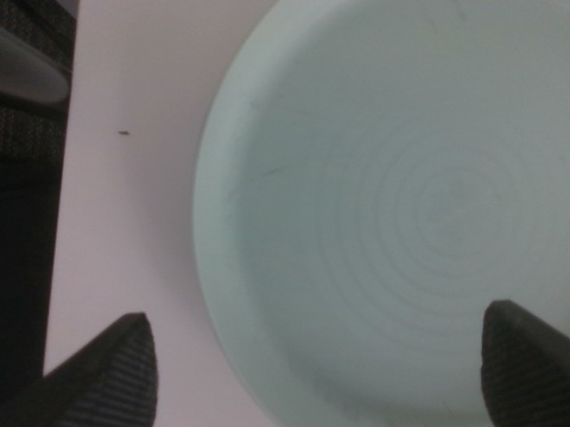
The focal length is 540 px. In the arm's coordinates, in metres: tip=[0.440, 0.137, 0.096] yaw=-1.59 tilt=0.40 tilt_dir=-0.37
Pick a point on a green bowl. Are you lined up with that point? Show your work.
Green bowl: pixel (435, 203)
Where the gripper would land: (291, 298)
Offset right in the image ~ 0.053 m
Offset up in the image ~ 0.031 m
Image right, in the arm's axes = (cos(yaw), sin(yaw)) = (cos(-1.59), sin(-1.59)) = (-0.019, -1.000)
Image up, in the arm's axes = (-sin(yaw), cos(yaw)) = (1.000, -0.019)
Move = offset right * image right + offset up * image up = 0.053 * (-0.019, -1.000) + 0.031 * (1.000, -0.019) = (0.030, -0.054) m
Goal = tip + move = (0.440, 0.137) + (0.030, -0.054) = (0.470, 0.083) m
Length of the move = sqrt(0.030**2 + (-0.054)**2) = 0.062 m
Lined up (within 0.02 m)? 0.062 >= 0.02, so no
